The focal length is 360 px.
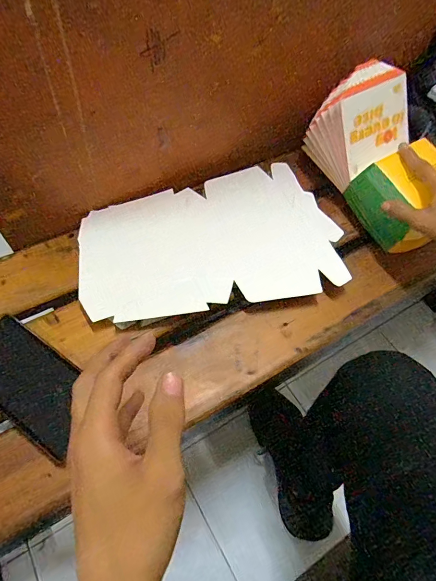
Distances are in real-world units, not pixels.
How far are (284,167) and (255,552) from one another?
2.353 ft

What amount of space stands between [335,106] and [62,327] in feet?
1.46

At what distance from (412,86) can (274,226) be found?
359mm

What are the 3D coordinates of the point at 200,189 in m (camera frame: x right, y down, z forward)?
(-0.026, -0.147, 0.530)

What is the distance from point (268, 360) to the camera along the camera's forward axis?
0.42 meters

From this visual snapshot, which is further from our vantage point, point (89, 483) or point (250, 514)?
point (250, 514)

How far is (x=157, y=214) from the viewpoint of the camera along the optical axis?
49.7cm

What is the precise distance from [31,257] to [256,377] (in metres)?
0.32

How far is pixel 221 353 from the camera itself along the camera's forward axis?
410 millimetres

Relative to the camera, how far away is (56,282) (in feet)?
1.48

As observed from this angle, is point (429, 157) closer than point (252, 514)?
Yes

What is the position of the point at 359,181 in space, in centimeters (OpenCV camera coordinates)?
(19.4, -15.0, 49.7)

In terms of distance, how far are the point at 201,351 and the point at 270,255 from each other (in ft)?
0.52

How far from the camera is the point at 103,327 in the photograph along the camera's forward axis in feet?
1.39

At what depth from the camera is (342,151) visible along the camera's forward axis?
0.50 metres

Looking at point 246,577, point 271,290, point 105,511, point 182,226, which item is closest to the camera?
point 105,511

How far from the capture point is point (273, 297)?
438 millimetres

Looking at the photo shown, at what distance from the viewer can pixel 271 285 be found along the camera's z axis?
44.8 cm

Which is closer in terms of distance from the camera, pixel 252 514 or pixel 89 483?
pixel 89 483

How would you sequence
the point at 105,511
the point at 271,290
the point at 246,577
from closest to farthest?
the point at 105,511, the point at 271,290, the point at 246,577

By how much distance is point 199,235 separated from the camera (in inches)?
19.16

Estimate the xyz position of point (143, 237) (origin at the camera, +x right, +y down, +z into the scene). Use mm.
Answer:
(-97, -69, 474)

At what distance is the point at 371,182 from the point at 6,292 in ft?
1.59
